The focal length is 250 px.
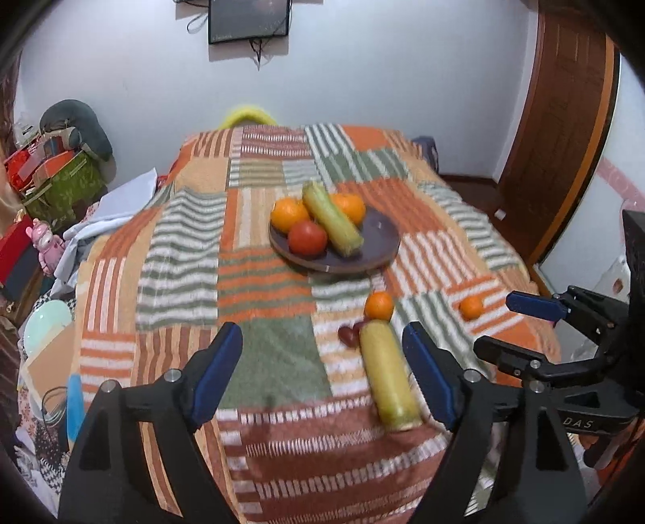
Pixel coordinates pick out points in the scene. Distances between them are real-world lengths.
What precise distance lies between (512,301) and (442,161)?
1860 millimetres

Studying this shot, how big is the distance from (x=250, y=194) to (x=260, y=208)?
0.050 meters

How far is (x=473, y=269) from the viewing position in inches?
13.75

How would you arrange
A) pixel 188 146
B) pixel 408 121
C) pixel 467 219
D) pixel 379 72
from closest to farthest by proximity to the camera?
pixel 467 219 < pixel 188 146 < pixel 379 72 < pixel 408 121

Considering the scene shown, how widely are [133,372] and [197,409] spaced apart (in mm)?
242

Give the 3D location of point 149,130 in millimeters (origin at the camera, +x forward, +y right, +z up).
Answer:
(1004, -989, 735)

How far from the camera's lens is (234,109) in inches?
43.29

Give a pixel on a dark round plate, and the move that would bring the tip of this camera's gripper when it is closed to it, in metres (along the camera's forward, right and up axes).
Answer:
(379, 246), offset (0.220, 0.079, 0.055)

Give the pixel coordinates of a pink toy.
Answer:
[44,246]

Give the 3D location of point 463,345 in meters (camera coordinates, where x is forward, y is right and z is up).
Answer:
(0.256, 0.171, -0.104)

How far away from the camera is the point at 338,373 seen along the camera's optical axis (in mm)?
227

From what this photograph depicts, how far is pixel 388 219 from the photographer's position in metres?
0.398

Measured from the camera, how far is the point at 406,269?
0.339 m

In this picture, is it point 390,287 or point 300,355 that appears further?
point 390,287

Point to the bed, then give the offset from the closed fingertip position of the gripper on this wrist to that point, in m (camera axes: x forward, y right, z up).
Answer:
[181, 250], offset (0.185, -0.204, 0.049)

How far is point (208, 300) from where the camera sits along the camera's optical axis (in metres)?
0.275

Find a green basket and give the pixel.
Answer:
(60,189)

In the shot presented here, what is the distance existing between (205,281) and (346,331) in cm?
18.5

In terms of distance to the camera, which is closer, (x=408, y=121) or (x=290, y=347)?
(x=290, y=347)

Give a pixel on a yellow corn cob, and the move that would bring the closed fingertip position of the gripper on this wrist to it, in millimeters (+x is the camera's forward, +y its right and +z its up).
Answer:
(389, 379), offset (63, 57, -69)

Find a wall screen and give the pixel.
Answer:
(248, 20)

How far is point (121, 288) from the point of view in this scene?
250 millimetres

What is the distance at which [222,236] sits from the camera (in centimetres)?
34.5
